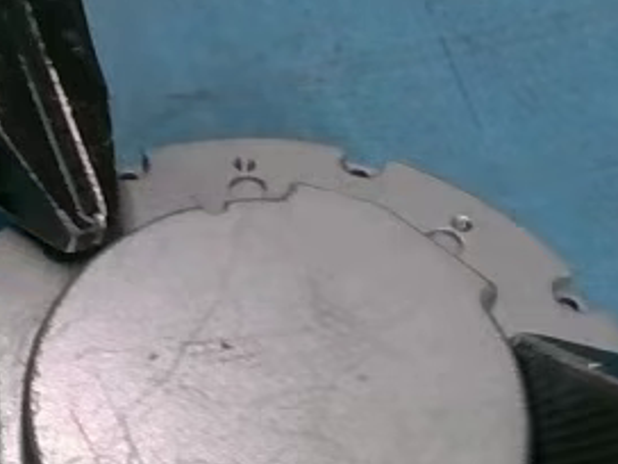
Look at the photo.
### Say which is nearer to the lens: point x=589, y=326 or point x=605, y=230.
point x=589, y=326

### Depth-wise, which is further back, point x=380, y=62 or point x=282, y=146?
point x=380, y=62

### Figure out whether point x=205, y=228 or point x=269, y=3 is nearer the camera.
point x=205, y=228

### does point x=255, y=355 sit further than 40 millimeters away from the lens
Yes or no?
Yes.

